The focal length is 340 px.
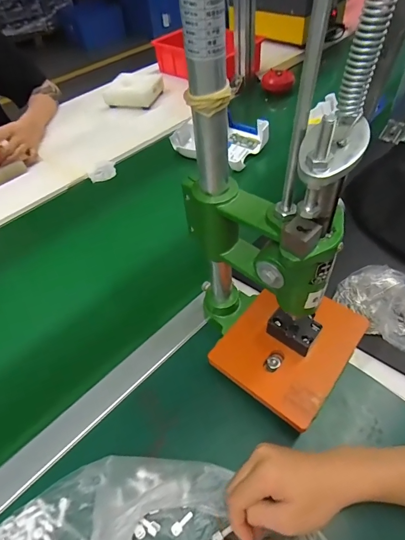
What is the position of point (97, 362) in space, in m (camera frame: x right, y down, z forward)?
(-0.220, 0.195, 0.727)

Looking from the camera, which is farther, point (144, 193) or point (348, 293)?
point (144, 193)

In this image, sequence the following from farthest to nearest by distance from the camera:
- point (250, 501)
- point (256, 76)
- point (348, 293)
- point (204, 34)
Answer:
1. point (256, 76)
2. point (348, 293)
3. point (250, 501)
4. point (204, 34)

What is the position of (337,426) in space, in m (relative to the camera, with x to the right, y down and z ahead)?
(0.156, 0.180, 0.388)

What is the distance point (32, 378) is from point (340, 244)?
0.641 meters

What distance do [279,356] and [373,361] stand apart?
127 mm

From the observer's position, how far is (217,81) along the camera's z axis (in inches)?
9.42

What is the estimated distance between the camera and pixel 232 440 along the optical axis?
0.411 meters

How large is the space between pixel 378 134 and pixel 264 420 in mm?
653

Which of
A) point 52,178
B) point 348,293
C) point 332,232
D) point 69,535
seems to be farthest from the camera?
point 52,178

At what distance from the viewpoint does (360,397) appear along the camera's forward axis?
403 millimetres

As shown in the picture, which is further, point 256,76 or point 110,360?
point 256,76

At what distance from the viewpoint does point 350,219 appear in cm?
58.4

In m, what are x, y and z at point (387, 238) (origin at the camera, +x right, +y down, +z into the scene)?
(0.293, -0.050, 0.524)

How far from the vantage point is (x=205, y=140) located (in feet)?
0.896

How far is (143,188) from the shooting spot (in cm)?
74.7

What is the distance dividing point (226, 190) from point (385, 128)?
1.961ft

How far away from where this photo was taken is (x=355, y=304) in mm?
460

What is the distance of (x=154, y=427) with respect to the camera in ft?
1.358

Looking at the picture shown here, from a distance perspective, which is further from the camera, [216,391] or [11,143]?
[11,143]

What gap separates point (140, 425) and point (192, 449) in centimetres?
6.9

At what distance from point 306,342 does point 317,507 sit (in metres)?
0.152

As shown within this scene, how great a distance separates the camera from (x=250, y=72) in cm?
94.3
